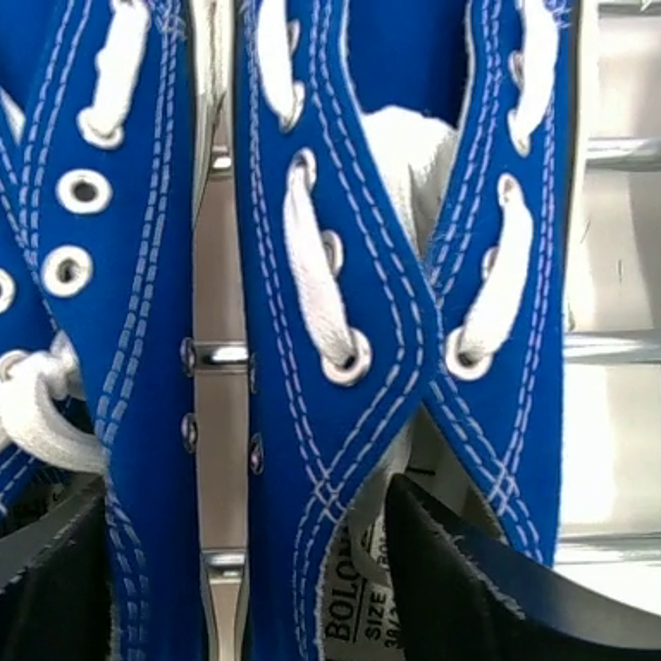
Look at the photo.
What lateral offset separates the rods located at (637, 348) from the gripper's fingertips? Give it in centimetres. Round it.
11 to the right
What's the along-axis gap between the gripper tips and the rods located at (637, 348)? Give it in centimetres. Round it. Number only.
6
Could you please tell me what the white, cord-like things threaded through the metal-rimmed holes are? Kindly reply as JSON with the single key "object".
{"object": "shoelaces"}
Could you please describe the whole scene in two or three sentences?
A pair of blue canvas shoes with white laces and pale stitching is seen close up, resting on a rack of shiny metal bars. Some white material and a printed label can be seen inside the shoe on the right. Dark gripper fingers reach in from the bottom corners of the view.
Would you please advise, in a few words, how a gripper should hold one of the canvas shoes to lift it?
Pinch the fabric gently but firmly.
